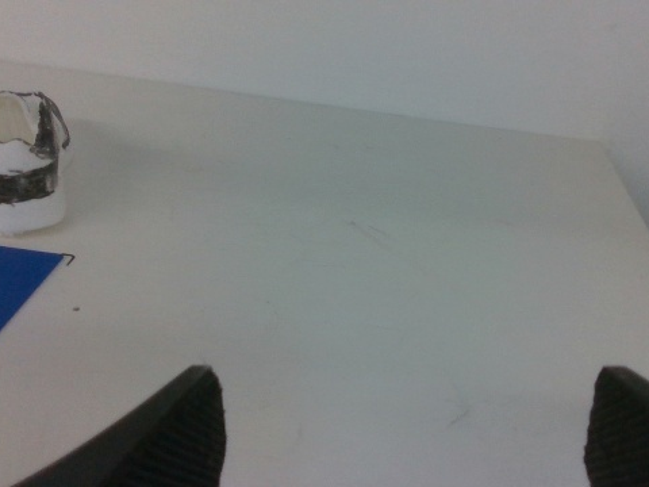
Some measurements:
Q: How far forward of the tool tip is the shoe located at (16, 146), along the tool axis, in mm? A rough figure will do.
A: Roughly 259 mm.
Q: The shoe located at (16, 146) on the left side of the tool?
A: Yes.
